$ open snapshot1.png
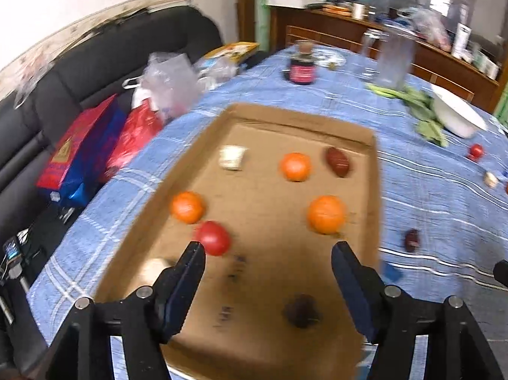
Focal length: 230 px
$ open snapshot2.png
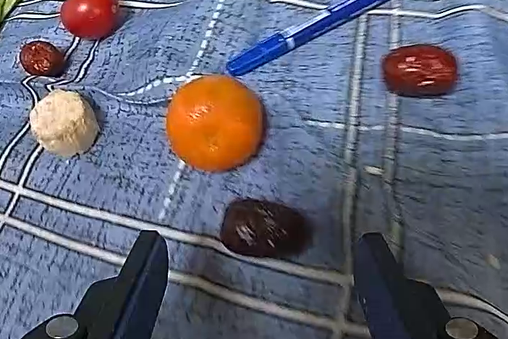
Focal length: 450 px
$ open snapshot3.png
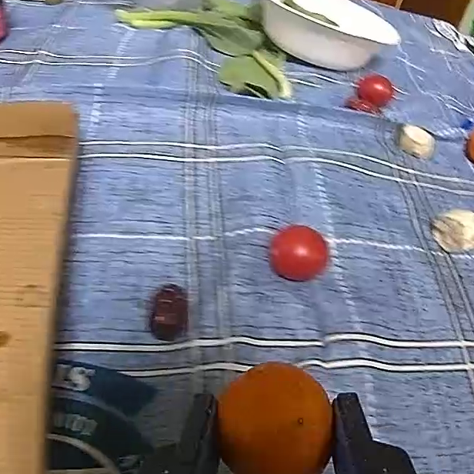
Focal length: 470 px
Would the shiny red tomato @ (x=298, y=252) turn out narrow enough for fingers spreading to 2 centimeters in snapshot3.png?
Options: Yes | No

No

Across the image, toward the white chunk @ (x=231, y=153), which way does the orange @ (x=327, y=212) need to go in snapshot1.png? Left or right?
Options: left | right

left

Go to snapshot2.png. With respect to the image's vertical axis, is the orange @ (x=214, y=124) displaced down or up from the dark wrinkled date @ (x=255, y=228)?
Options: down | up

up

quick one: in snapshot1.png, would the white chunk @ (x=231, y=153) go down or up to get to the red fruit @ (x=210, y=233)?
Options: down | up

down

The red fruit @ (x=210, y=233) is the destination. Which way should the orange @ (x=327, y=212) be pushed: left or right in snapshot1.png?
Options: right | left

left

